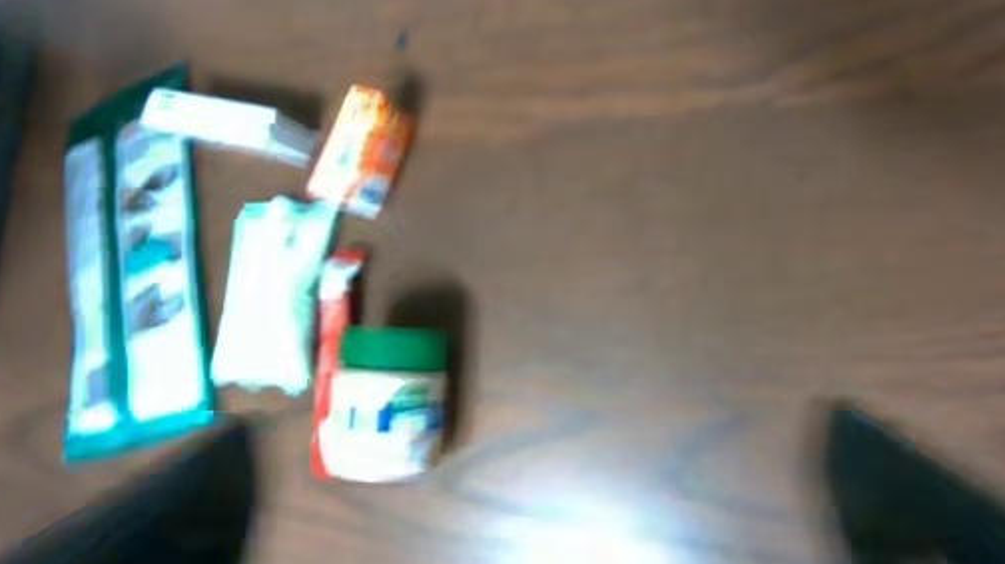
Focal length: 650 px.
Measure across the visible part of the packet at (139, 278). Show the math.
True size ≈ 29.6 cm
Opposite edges: (139, 84), (139, 447)
Size in pixels = 447 - 84 = 363 px
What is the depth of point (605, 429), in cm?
38.3
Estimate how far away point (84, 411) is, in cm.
49.7
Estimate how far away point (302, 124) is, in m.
0.494
